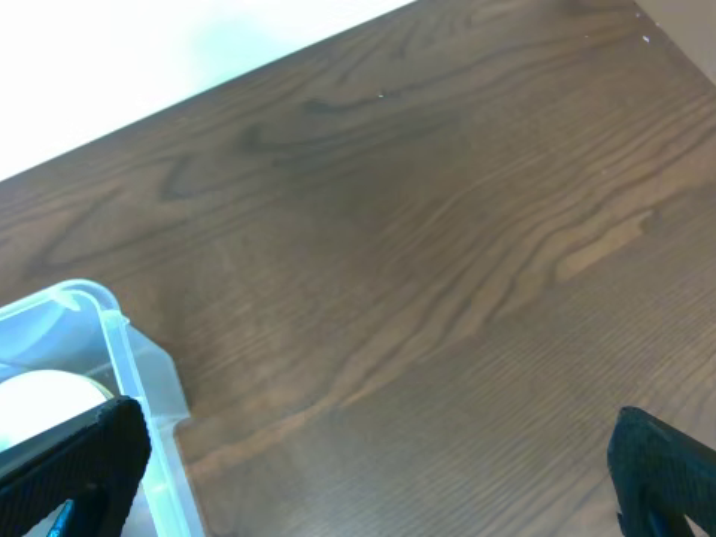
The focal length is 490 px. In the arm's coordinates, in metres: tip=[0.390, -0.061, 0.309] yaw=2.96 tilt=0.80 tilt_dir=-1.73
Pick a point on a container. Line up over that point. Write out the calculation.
Container: pixel (63, 330)
Where the gripper would land: (382, 451)
Offset right in the picture ≈ -0.215 m
Offset up in the picture ≈ 0.074 m
Picture right, in the arm's axes = (cos(yaw), sin(yaw)) = (cos(2.96), sin(2.96)) = (-0.984, 0.181)
Picture up, in the arm's axes = (-sin(yaw), cos(yaw)) = (-0.181, -0.984)
Move = offset right · picture right + offset up · picture up = -0.215 · (-0.984, 0.181) + 0.074 · (-0.181, -0.984) = (0.198, -0.112) m
Goal = tip + move = (0.390, -0.061) + (0.198, -0.112) = (0.588, -0.173) m
Distance to move = √(0.198² + (-0.112)²) = 0.227 m
Lined up before the move (within 0.02 m)? 0.227 ≥ 0.02, so no
